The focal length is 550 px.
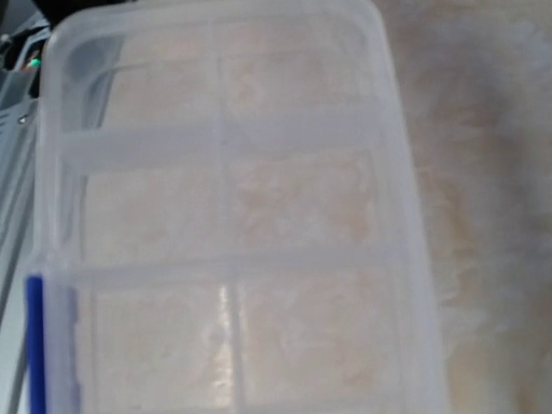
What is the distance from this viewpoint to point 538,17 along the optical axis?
33.3cm

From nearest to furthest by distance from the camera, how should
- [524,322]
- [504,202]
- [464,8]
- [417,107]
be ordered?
[524,322], [504,202], [417,107], [464,8]

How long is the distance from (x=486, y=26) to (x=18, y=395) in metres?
0.371

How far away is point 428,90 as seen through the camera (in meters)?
0.326

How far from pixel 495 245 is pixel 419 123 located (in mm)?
89

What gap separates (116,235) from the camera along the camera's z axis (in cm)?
33.1

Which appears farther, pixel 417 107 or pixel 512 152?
pixel 417 107

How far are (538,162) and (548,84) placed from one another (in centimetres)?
5.8

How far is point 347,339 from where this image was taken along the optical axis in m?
0.258

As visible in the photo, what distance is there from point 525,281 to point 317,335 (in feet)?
0.335

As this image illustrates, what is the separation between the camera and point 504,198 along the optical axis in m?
0.271

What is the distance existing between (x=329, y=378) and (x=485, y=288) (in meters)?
0.085

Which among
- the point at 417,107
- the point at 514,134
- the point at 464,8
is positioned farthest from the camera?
the point at 464,8

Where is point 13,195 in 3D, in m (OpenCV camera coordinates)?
(-0.198, -0.009, 0.389)

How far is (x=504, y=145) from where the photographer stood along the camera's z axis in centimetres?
28.8

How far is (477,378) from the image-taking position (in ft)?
0.745

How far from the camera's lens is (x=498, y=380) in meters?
0.224

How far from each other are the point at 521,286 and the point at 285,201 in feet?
0.441

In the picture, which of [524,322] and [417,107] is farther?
[417,107]

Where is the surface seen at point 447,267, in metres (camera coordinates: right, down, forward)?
(0.083, 0.029, 0.260)

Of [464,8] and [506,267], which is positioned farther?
[464,8]

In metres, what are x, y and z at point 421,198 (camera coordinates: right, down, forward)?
(0.076, -0.004, 0.286)

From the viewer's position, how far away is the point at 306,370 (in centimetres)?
25.5
